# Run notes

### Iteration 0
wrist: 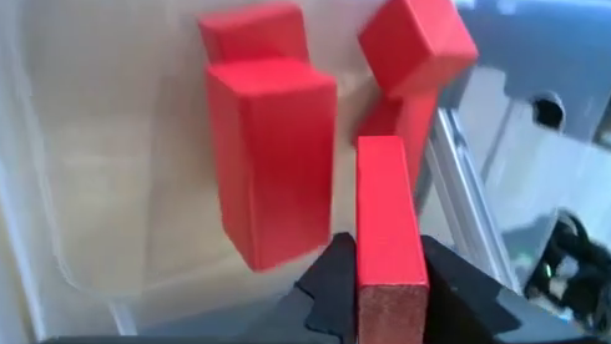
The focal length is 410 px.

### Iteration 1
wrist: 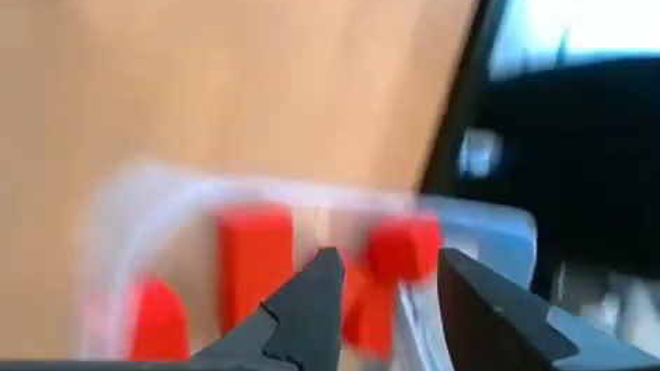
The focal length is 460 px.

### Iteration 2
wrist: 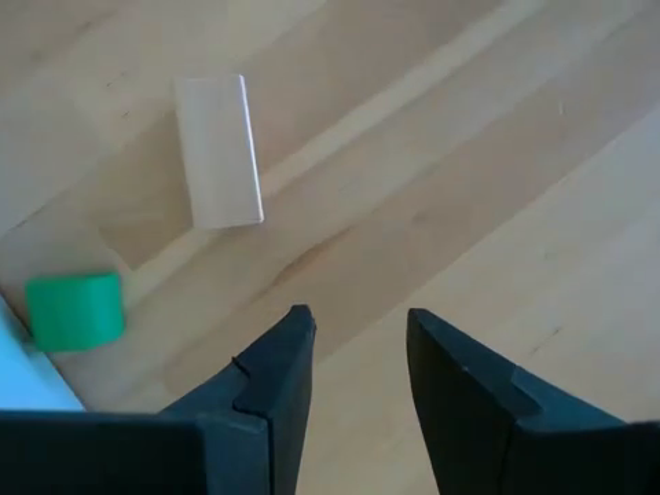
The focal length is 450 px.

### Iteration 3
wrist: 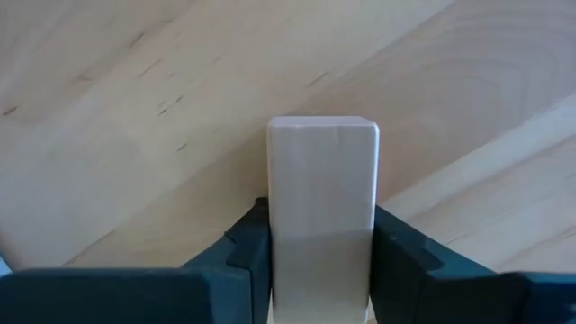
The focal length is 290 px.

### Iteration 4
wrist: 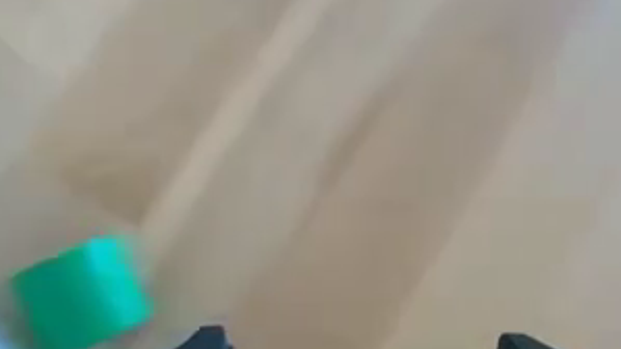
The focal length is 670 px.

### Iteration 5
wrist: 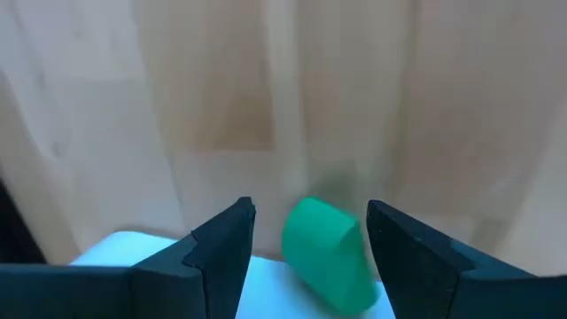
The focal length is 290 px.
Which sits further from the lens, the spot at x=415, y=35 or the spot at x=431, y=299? The spot at x=415, y=35 is the farther one.
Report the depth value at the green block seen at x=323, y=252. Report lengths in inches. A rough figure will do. About 4 inches.
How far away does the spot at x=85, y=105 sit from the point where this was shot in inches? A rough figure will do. Looks like 5 inches.
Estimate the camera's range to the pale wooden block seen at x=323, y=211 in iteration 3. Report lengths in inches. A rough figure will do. Maybe 3 inches.
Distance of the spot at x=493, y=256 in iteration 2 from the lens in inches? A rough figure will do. It's about 10 inches away.
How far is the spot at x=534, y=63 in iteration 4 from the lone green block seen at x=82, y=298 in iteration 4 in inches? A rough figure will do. Estimated: 8 inches.
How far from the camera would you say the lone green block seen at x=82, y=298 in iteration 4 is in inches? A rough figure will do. 8 inches.
